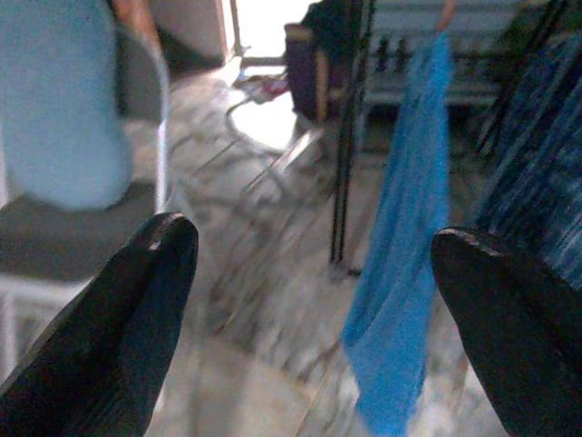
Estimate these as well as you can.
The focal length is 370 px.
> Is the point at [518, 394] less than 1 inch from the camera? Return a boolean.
false
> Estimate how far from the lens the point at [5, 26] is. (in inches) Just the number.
27.5
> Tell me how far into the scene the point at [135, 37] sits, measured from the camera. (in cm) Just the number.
74.1
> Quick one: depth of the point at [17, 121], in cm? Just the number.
76.1
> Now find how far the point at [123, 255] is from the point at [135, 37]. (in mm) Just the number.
816
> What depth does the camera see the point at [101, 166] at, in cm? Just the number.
76.1
